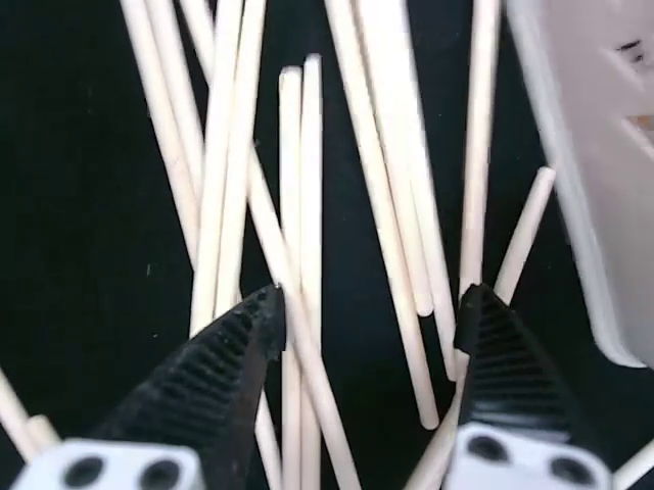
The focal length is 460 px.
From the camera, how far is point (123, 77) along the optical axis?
11.7cm

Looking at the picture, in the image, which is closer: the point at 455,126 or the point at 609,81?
the point at 609,81

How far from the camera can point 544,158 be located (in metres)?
0.131

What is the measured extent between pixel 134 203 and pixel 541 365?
0.104 meters

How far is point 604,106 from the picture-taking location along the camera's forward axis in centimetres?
10.8

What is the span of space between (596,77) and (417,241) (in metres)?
0.058

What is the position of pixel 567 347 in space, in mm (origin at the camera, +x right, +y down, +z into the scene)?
(77, 34, 145)

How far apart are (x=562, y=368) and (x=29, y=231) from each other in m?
0.160

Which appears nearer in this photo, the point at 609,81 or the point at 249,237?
the point at 609,81

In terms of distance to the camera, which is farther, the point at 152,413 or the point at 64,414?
the point at 64,414

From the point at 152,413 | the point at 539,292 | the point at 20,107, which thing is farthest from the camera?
the point at 539,292

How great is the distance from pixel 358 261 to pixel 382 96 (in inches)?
1.80

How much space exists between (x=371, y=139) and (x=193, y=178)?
0.158 feet

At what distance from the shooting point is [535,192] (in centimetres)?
13.2

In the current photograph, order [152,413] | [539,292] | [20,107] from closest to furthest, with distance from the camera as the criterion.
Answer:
[152,413] → [20,107] → [539,292]

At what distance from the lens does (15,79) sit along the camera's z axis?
114 millimetres

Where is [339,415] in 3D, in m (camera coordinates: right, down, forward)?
(0.006, 0.054, 0.142)

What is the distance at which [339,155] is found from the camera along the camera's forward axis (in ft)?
0.414

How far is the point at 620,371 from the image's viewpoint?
0.490 feet

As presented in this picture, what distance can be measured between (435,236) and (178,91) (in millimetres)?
79

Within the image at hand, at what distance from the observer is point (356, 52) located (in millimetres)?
119

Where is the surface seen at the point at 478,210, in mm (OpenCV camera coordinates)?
(45, -8, 132)

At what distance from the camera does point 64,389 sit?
5.18 inches
